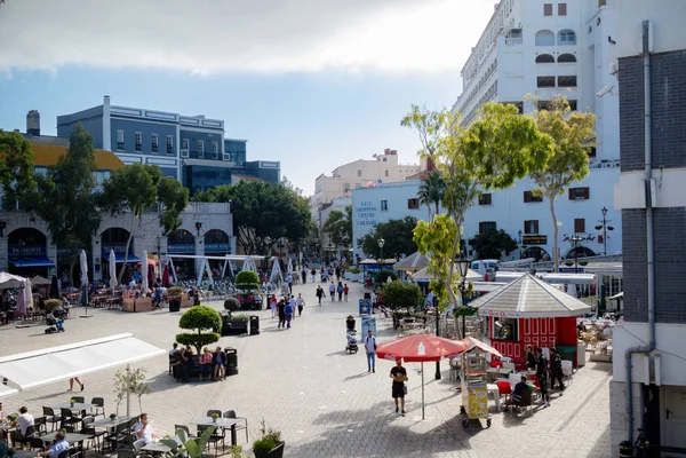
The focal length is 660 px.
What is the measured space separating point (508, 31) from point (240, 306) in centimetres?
4711

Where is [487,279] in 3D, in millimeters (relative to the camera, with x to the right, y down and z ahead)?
(7729, 2719, 35375)

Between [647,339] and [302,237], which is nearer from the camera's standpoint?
[647,339]

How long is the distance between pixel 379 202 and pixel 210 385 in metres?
50.1

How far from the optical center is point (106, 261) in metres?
51.5

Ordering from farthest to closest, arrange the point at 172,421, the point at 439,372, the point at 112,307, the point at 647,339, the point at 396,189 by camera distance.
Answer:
the point at 396,189
the point at 112,307
the point at 439,372
the point at 172,421
the point at 647,339

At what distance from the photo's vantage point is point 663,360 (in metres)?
11.5

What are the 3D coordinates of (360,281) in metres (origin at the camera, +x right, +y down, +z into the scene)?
(1.57, 4.61, 58.72)

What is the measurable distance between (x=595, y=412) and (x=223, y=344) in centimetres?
1448

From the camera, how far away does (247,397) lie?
17.1 m

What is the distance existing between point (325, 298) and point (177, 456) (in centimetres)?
3227

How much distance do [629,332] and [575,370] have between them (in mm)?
8968

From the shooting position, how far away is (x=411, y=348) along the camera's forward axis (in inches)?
583

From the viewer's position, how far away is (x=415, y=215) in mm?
65000

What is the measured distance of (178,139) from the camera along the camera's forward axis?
70.6 meters

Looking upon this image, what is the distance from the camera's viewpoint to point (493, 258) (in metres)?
59.3

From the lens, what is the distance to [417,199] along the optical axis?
214 ft

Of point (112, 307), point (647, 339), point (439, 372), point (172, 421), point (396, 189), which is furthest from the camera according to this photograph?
point (396, 189)

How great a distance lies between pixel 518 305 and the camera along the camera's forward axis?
65.9 feet

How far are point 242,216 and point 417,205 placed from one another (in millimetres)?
17204

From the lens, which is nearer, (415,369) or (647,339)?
(647,339)

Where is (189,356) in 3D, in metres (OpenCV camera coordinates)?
(-4.55, 3.77, 19.59)

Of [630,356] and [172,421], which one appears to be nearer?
[630,356]
